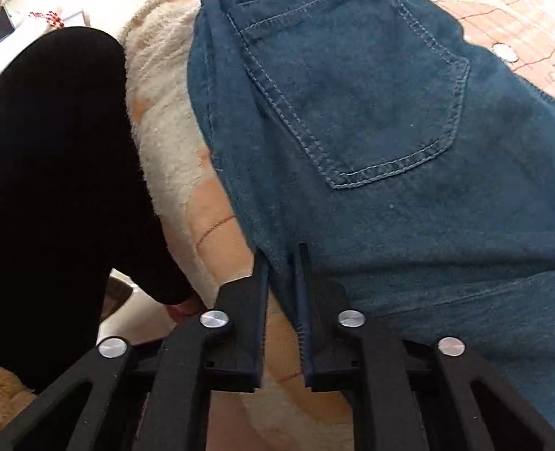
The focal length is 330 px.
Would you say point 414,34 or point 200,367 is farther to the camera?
point 414,34

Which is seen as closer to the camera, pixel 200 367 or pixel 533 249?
pixel 200 367

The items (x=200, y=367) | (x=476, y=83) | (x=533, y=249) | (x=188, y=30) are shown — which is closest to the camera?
(x=200, y=367)

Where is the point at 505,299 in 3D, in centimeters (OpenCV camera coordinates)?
(8.8, 3.2, 10.1)

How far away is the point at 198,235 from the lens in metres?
0.16

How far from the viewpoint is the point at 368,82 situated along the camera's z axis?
14.4cm

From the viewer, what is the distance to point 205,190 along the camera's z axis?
16.6cm

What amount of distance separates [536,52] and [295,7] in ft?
0.78

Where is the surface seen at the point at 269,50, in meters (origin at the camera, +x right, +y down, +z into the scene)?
(-0.004, -0.088, 0.148)

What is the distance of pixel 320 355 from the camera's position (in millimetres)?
73

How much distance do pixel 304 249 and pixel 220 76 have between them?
0.09 m

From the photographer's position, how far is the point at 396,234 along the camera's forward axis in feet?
0.39

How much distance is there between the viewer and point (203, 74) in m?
0.14

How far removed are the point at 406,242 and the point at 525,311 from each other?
59 millimetres

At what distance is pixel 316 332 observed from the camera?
0.262ft

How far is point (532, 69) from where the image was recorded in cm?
18.2

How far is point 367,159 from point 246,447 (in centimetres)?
54.0

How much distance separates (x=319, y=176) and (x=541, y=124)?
11.9cm

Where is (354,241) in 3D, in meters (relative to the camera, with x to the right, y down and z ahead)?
(0.029, 0.006, 0.123)

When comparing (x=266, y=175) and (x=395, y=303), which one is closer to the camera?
(x=395, y=303)

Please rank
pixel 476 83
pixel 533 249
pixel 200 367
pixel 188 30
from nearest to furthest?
pixel 200 367 < pixel 533 249 < pixel 476 83 < pixel 188 30

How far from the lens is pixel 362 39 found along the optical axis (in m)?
0.15

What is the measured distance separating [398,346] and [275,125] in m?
0.11
